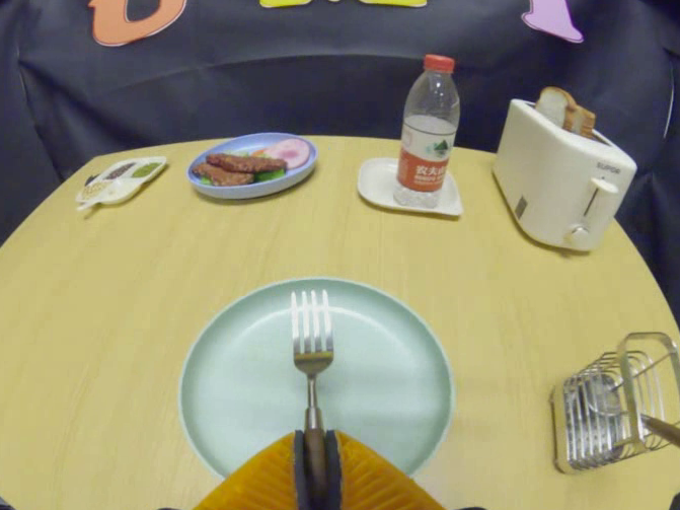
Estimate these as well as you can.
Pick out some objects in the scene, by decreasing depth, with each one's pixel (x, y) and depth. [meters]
- blue oval plate: [247, 144], 0.524 m
- white square plate: [377, 180], 0.451 m
- plastic water bottle: [432, 110], 0.284 m
- white toaster: [562, 188], 0.281 m
- light green plate: [388, 384], 0.249 m

